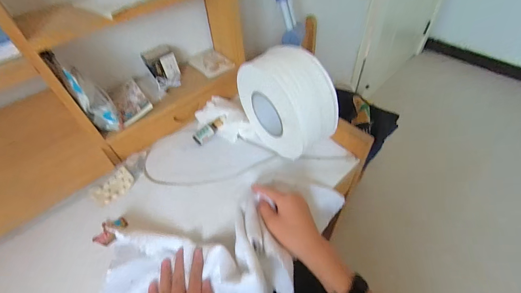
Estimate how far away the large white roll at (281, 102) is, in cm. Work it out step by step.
Endpoints: (266, 50), (320, 141)
Physical size ≈ 21.4 cm
Size in the image = √((320 - 266)² + (141 - 50)²) = 106 px
Focal length ≈ 250 px
Distance from the camera = focal length · physical size / size in the image = 250 · 21.4 / 106 = 50.5 cm
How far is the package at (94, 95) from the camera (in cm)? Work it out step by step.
Endpoints: (72, 67), (116, 131)
Physical size ≈ 15.4 cm
Size in the image = √((116 - 72)² + (131 - 67)²) = 78 px
Distance from the camera = focal length · physical size / size in the image = 250 · 15.4 / 78 = 49.4 cm
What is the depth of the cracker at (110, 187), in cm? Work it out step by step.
Endpoints: (95, 200), (129, 171)
Physical size ≈ 9.6 cm
Size in the image = √((129 - 95)² + (200 - 171)²) = 45 px
Distance from the camera = focal length · physical size / size in the image = 250 · 9.6 / 45 = 53.3 cm
